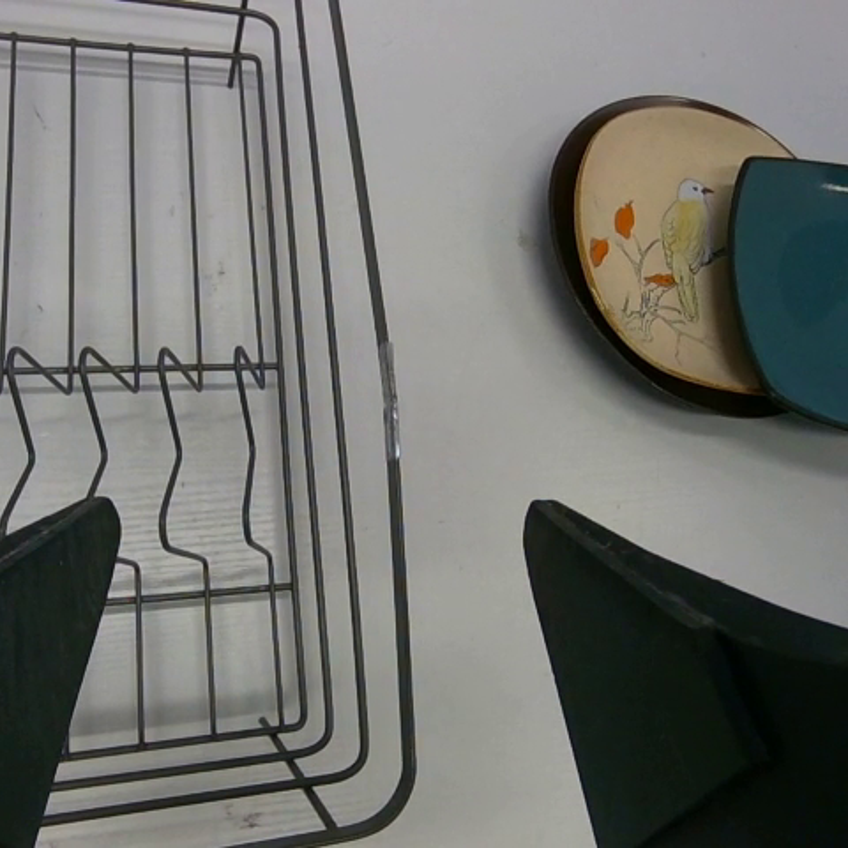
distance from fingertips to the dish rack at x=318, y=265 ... 26.7 cm
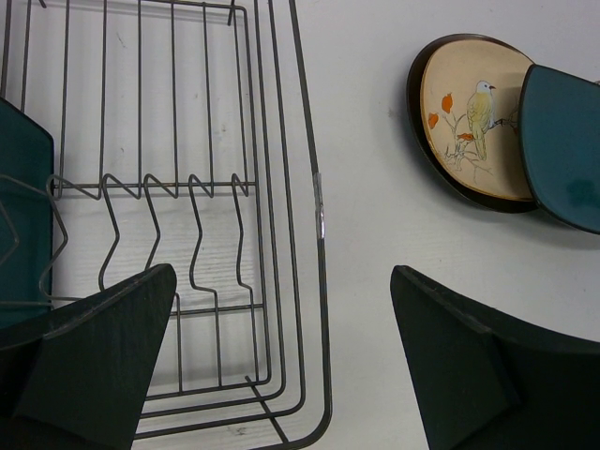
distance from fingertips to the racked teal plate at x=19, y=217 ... 21.4 cm
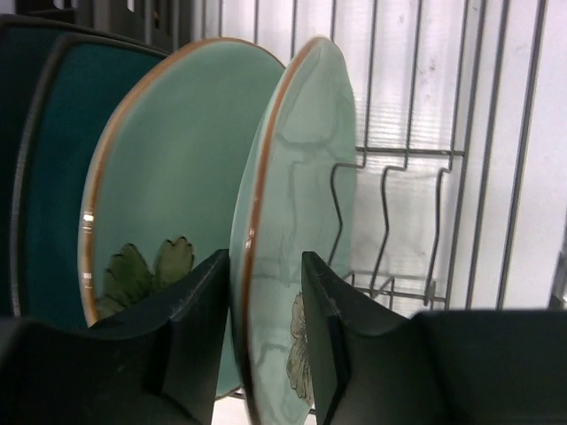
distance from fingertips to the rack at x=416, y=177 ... 17.4 cm
